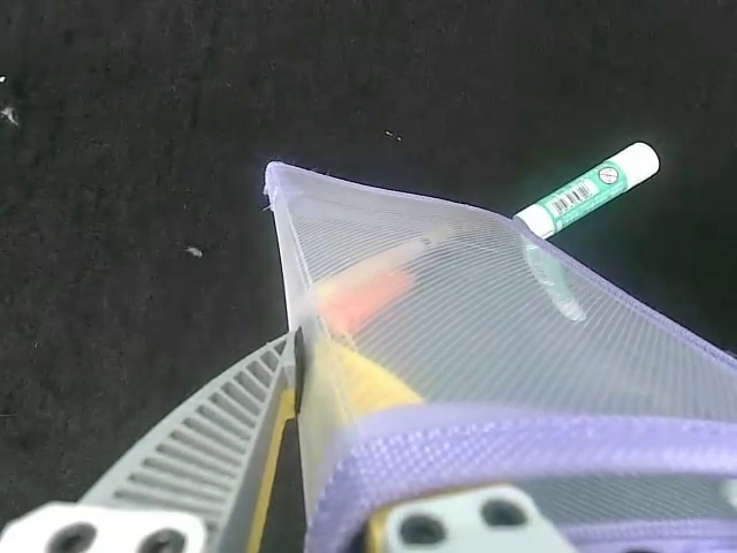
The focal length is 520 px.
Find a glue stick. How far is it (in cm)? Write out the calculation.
Position in the image: (589, 187)
Opposite edges: (530, 227), (655, 152)
Size in the image = sqrt((655 - 530)^2 + (227 - 152)^2) = 146 px
Physical size: about 8.4 cm
Distance = focal length * physical size / size in the image = 520 * 8.4 / 146 = 29.9 cm
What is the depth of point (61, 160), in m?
0.266
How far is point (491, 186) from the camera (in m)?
0.290
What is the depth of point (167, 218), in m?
0.273
